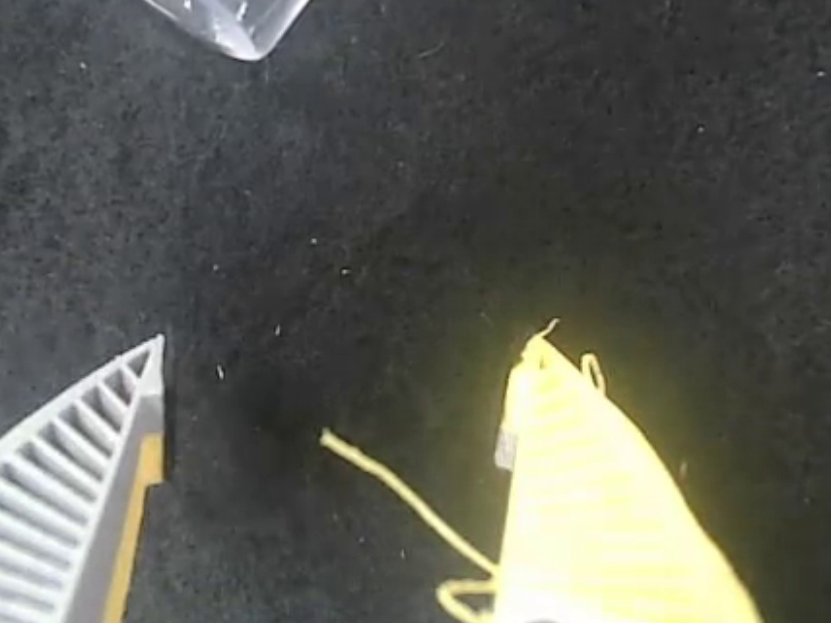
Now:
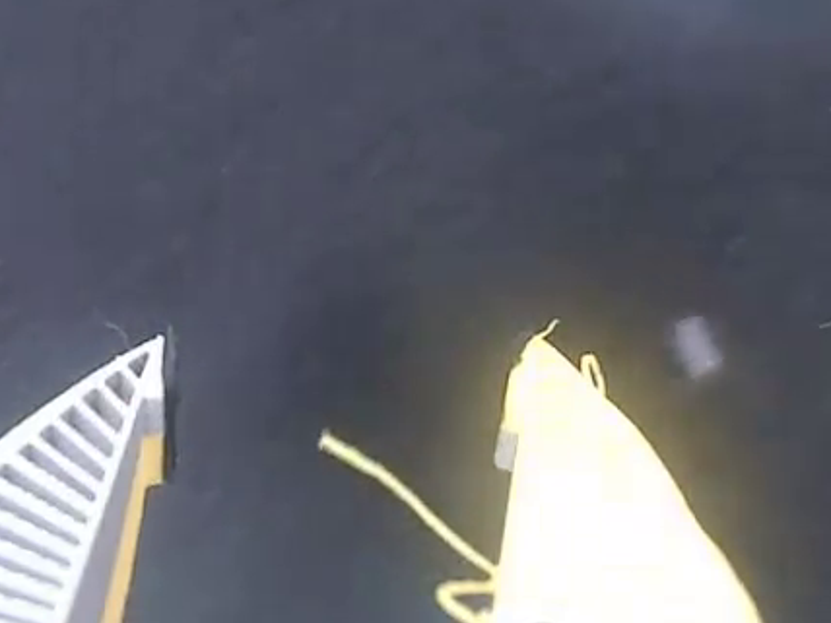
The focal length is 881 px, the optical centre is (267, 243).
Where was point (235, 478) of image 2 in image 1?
out of view
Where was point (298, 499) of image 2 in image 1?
[18, 324]
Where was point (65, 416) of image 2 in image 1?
on the gripper
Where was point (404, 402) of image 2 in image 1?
[107, 157]
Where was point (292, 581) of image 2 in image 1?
hidden
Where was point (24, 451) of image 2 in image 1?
on the gripper
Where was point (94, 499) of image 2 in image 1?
on the gripper
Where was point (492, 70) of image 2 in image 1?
out of view
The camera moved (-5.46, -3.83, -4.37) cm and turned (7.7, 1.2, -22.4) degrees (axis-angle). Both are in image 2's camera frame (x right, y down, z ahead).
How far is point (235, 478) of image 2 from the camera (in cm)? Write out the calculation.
Same point in image 1: out of view, so can't triangulate
Depth by eye ≈ 18.3 cm
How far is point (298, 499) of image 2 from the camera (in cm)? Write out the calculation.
Same point in image 1: (18, 324)
Lens distortion: small
Without the rotation = (18, 324) rotated by (-7.7, -1.2, 22.4) degrees = (-41, 336)
Shift in x = -41 - 298 = -339 px
Pixels from centre = -41 - 267 = -308 px
Depth = (focal length × move right - pixels from centre × move ahead) / shift = (881 × (-5.46) - (-308) × (-4.37)) / (-339) = (-4810.26 - 1345.96) / (-339) = -6156.22 / (-339) = 18.2 cm
